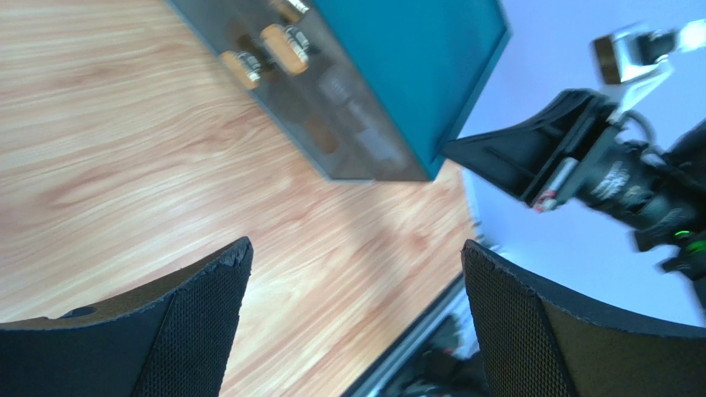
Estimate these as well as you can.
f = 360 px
**gripper axis vs the tan knob at (285, 42): inside 20 millimeters?**
no

